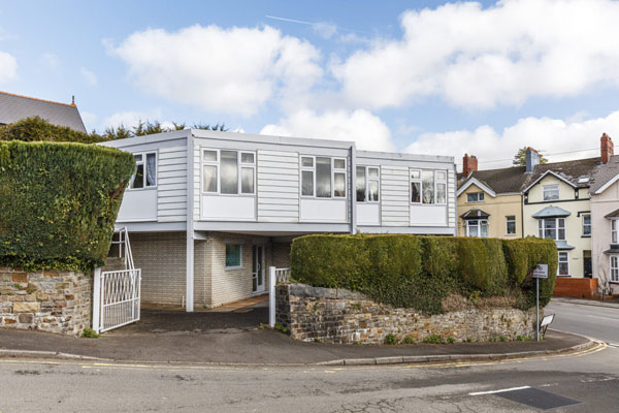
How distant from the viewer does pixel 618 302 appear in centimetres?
3078

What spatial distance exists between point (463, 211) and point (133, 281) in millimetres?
33447

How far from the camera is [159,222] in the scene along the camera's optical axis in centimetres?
1684

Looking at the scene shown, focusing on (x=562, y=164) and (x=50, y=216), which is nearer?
(x=50, y=216)

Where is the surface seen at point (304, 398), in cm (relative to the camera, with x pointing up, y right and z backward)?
(-313, -8, -772)

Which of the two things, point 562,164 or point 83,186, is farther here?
point 562,164

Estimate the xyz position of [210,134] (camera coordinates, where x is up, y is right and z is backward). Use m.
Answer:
(2.54, -3.48, -16.70)

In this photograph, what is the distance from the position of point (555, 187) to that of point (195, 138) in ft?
101

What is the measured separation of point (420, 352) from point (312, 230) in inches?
284

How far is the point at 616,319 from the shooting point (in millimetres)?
23250

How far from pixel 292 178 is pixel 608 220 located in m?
27.0

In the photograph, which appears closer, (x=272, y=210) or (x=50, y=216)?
(x=50, y=216)

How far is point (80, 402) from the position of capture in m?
6.77

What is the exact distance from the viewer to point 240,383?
27.6ft

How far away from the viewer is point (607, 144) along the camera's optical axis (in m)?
36.9

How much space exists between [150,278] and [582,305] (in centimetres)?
2644

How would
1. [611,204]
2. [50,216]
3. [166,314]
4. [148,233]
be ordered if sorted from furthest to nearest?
[611,204]
[148,233]
[166,314]
[50,216]

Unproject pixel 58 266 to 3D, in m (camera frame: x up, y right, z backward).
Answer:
(-1.37, -5.71, -10.73)

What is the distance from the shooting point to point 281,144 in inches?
702

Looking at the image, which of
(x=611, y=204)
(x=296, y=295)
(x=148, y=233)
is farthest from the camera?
(x=611, y=204)

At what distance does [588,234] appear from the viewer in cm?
3475

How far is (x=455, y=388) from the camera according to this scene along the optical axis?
29.2 feet

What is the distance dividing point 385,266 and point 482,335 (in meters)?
4.38
